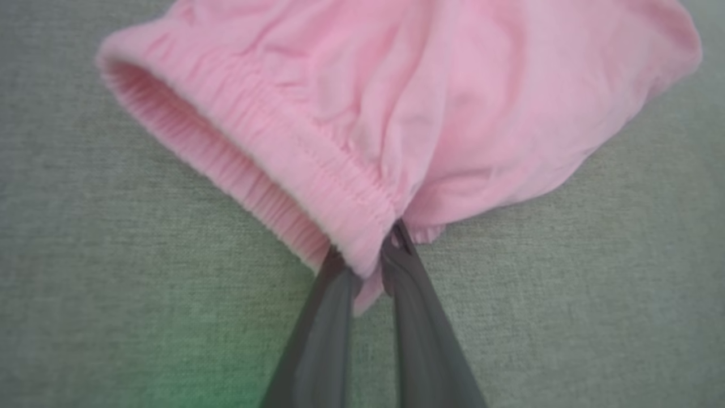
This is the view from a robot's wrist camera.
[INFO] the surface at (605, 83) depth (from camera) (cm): 12
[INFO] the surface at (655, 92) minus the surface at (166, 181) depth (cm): 5
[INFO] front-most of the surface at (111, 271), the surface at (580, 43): surface at (111, 271)
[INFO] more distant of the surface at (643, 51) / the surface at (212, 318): surface at (643, 51)
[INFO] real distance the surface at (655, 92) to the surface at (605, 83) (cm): 5
